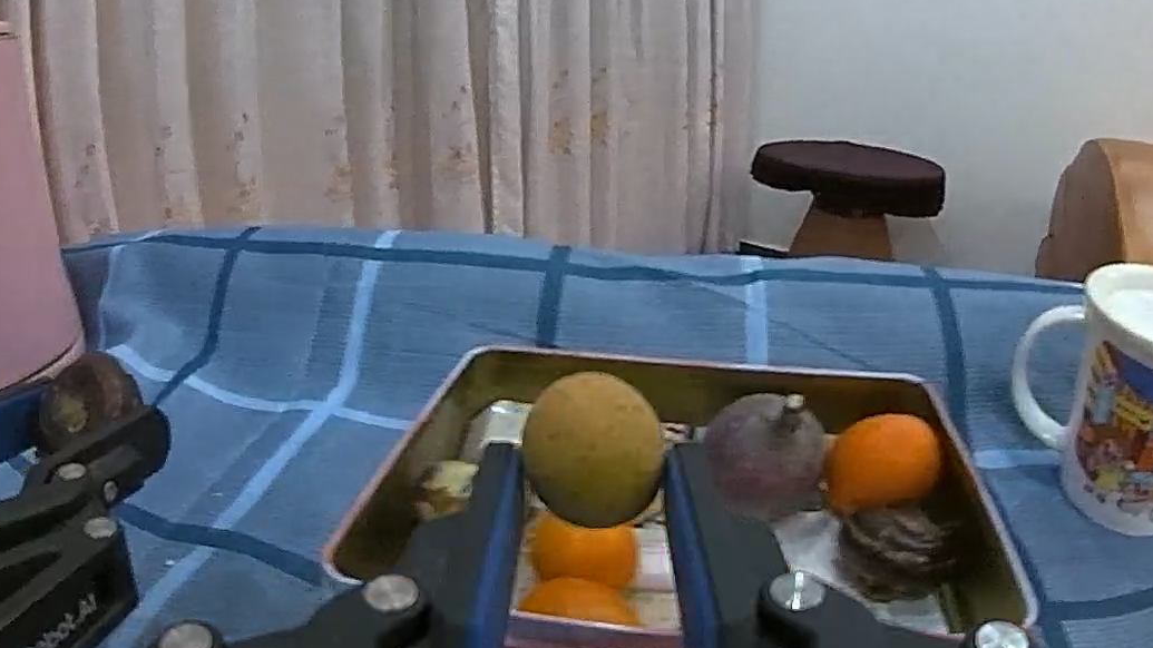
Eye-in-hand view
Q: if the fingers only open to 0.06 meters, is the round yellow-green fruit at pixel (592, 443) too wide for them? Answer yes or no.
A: No.
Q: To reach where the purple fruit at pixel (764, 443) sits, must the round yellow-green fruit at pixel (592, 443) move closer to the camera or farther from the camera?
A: Farther.
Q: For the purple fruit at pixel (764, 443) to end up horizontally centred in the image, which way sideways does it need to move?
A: Left.
